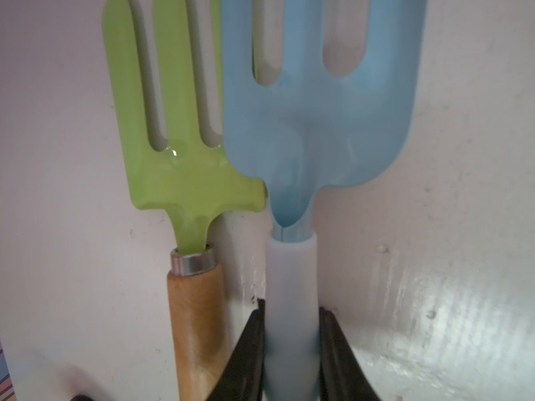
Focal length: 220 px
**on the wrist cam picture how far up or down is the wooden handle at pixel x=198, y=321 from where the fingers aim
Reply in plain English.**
Around 0.005 m up, I think.

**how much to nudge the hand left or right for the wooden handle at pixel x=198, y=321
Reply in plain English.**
Something like 0.037 m left.

